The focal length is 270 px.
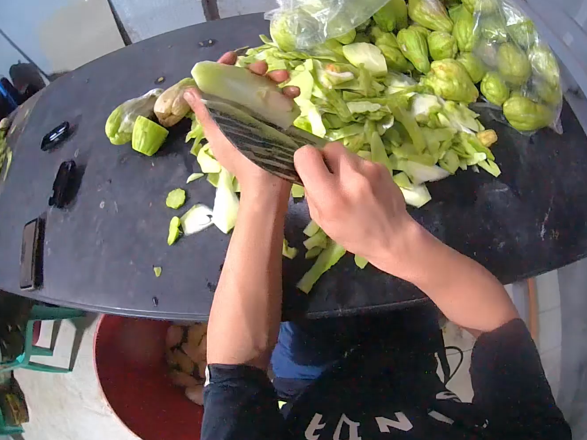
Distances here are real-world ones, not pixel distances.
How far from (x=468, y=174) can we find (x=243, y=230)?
1.234ft

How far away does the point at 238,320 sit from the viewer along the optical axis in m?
0.269

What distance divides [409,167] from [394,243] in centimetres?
21.3

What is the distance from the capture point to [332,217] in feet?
0.675

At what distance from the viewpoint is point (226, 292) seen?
27.1cm

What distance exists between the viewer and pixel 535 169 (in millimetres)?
380

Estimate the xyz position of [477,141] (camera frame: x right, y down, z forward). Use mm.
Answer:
(336, -144, 399)

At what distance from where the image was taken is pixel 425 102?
0.391m

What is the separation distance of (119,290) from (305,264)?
30.3cm

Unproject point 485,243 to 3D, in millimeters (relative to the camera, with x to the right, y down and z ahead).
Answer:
(296, 38, 343)

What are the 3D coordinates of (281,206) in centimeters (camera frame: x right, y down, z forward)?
(-1.1, -1.3, 26.2)

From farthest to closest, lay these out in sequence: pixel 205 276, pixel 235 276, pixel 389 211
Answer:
pixel 205 276
pixel 235 276
pixel 389 211

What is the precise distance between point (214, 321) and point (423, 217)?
1.042ft

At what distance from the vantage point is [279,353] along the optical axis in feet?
1.483

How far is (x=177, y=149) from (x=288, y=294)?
313mm

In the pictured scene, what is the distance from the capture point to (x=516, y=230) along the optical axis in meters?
0.344

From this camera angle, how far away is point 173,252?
374 mm

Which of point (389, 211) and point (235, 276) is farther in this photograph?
point (235, 276)

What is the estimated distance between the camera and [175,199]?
1.293 feet

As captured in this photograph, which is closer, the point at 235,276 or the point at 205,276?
the point at 235,276

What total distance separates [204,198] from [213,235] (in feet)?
0.195

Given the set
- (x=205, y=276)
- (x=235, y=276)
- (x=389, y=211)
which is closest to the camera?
(x=389, y=211)
